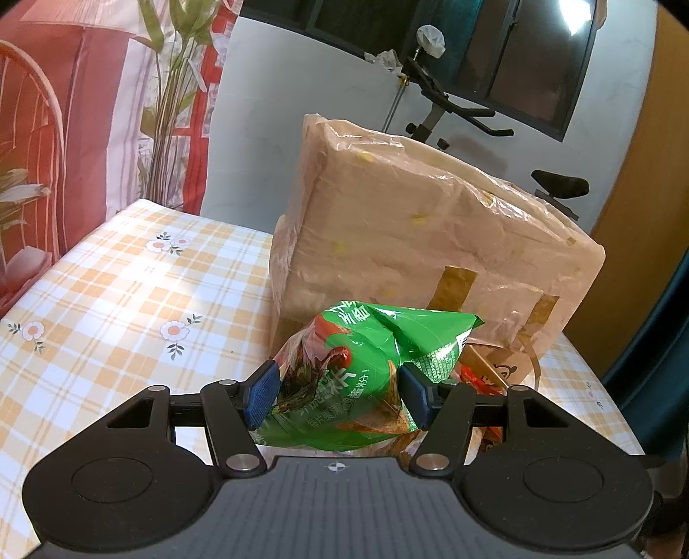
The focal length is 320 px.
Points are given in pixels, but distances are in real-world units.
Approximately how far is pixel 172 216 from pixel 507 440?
0.569 metres

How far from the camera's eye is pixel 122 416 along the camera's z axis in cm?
7.1

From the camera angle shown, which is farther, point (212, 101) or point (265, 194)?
point (265, 194)

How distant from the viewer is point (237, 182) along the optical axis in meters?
1.201

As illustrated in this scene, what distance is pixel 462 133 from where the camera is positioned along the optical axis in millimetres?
1380

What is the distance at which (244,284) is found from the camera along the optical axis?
0.400m

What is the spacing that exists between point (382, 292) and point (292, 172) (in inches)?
50.53

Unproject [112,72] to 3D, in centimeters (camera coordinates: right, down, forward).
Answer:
(-33.3, -32.7, 30.6)

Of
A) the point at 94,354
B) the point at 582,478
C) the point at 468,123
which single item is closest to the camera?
the point at 582,478

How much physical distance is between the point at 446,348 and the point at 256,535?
0.125 meters

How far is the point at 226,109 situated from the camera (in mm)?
968

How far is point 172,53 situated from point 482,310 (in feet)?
2.152

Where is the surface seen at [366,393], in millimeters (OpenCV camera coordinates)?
(12, 40, 122)

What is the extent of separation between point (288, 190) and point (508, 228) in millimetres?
1333

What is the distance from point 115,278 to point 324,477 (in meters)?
0.383

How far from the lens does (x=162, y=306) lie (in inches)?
12.65

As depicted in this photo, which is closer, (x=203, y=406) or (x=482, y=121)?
(x=203, y=406)

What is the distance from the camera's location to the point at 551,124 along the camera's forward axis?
1.116m

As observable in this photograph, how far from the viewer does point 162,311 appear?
316 millimetres

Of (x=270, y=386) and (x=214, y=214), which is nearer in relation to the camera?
(x=270, y=386)

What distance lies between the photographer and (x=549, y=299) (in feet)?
0.828

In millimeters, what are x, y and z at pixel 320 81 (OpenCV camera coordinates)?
(-69, -909, 1175)

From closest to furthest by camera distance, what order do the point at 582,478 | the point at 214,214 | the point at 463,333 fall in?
the point at 582,478 → the point at 463,333 → the point at 214,214
